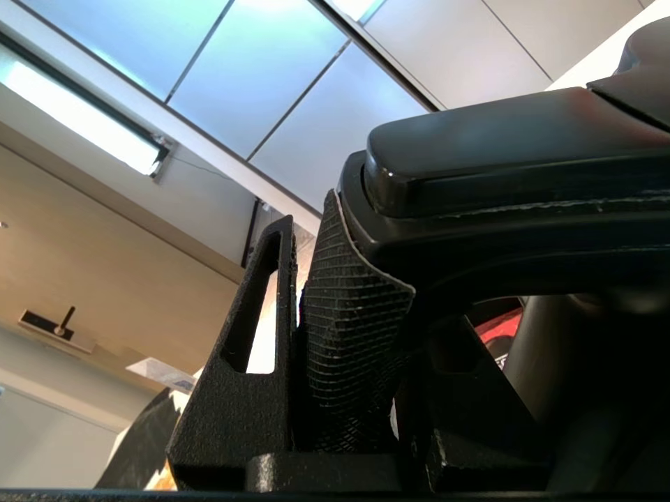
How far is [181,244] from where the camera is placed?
10.194ft

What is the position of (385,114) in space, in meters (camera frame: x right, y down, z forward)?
(0.185, -0.509, 1.714)

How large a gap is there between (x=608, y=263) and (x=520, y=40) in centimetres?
179.9

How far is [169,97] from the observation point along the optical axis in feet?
5.303

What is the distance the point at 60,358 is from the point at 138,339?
41.4 centimetres

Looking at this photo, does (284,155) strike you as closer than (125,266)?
Yes

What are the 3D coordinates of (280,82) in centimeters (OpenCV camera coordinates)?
(-19.4, -59.7, 159.7)

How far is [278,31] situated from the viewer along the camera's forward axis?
1.477 meters

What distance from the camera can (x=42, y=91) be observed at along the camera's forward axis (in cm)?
302.7

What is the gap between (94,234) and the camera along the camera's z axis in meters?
2.627

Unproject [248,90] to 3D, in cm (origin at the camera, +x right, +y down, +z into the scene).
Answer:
(-31.4, -57.8, 161.0)

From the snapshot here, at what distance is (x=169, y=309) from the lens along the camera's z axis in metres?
2.720

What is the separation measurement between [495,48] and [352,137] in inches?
22.74

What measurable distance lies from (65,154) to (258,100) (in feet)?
6.618

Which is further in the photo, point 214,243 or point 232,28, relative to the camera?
point 214,243

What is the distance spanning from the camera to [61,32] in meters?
1.463

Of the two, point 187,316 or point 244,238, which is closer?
point 187,316

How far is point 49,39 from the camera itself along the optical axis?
147.8 centimetres

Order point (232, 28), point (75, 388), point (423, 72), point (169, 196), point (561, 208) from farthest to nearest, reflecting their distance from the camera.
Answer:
point (169, 196) > point (75, 388) > point (423, 72) > point (232, 28) > point (561, 208)

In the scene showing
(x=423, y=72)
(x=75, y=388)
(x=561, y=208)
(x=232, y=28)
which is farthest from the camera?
(x=75, y=388)

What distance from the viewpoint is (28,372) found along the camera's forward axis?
2.004 meters

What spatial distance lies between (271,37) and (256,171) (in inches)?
21.46

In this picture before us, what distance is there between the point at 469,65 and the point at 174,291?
2.118 m
